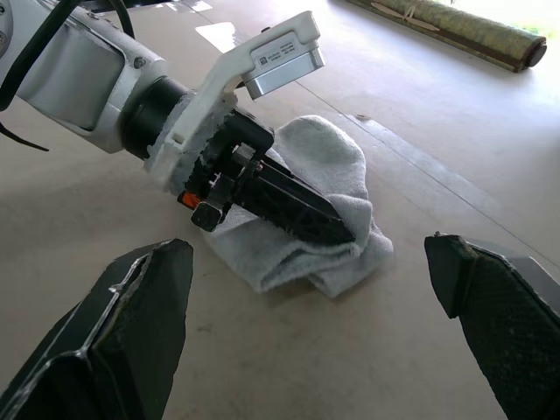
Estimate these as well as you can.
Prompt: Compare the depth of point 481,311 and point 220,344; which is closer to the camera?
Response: point 481,311

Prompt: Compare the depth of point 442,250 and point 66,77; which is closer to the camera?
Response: point 442,250

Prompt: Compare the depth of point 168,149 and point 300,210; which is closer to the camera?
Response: point 168,149

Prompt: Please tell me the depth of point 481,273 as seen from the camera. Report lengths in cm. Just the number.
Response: 7.8

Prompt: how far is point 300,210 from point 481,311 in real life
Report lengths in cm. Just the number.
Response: 11.4

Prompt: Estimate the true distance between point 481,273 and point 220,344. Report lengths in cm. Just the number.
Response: 13.7

